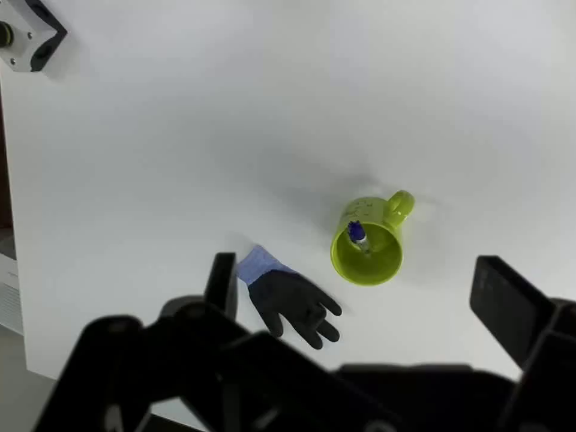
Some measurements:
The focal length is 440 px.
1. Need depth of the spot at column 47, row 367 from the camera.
0.887 m
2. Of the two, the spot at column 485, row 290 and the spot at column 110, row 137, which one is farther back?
the spot at column 110, row 137
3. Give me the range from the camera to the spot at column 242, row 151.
0.621 m
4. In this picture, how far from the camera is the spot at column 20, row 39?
0.575 m
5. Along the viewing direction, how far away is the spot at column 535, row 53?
0.501 m
